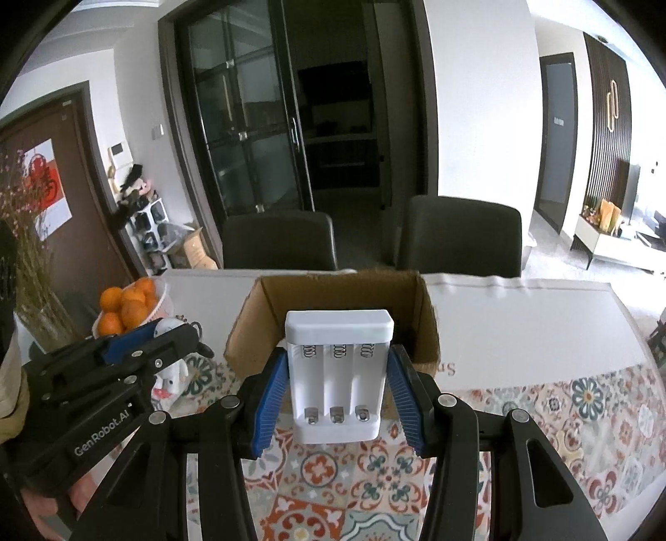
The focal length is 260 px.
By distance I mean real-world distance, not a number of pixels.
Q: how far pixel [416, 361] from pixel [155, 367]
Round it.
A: 0.33 m.
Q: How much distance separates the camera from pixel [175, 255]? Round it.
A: 1.62 m.
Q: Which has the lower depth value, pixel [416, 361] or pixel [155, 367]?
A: Pixel [155, 367].
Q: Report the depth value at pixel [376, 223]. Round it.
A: 2.39 m.
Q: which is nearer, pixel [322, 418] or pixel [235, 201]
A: Pixel [322, 418].
